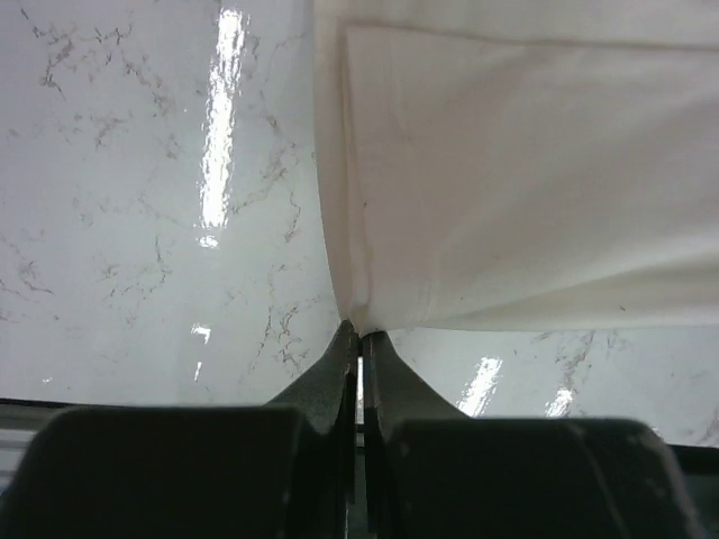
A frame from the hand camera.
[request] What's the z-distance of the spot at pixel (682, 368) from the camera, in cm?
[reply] That's 33.3 cm.
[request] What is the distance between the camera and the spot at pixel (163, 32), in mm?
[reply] It's roughly 185 mm from the lens.
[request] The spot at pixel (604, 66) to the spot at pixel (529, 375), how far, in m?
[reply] It's about 0.206 m.
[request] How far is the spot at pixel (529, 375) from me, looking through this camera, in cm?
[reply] Roughly 31.7 cm from the viewpoint.
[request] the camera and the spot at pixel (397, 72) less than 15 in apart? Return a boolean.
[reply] true
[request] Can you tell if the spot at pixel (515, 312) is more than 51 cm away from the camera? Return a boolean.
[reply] false
